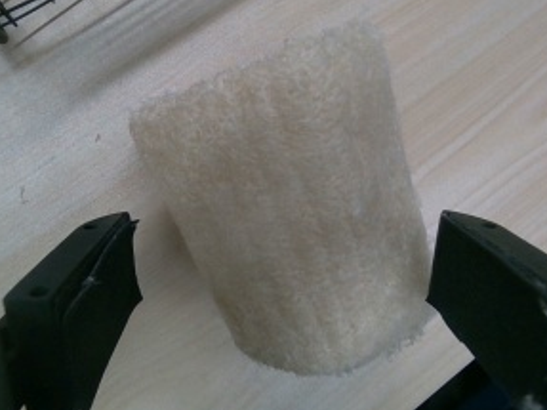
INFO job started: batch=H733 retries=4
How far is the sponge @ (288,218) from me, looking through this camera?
0.089 m.

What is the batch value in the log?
The batch value is H733.

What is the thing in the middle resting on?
A pale wood-grain surface

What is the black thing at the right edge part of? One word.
Gripper

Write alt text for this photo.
A fuzzy beige piece lies between two black fingers.

